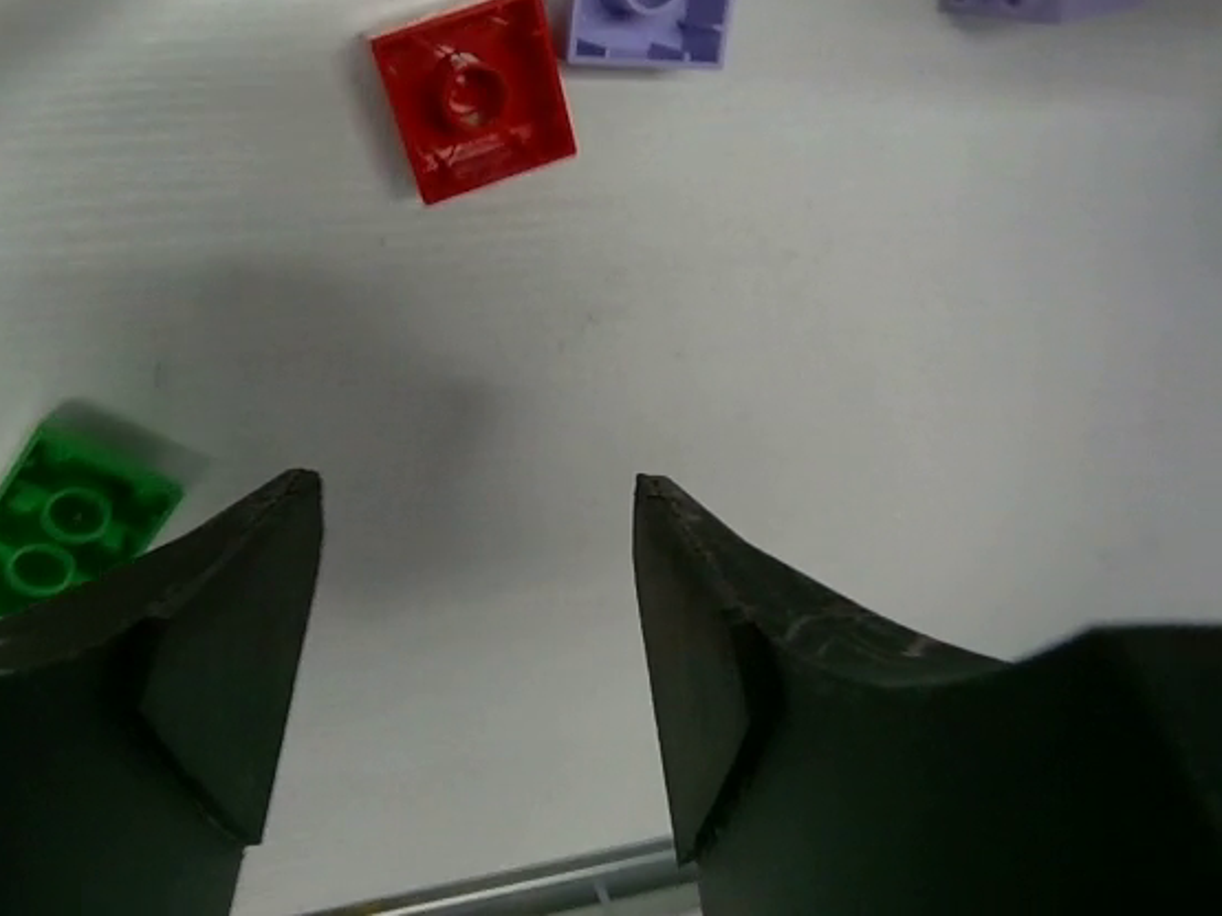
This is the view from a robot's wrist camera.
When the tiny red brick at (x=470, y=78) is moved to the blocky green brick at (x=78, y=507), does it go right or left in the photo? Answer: left
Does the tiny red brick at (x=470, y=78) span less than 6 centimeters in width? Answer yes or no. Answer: yes
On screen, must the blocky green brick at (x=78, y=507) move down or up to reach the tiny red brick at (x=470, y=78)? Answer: up
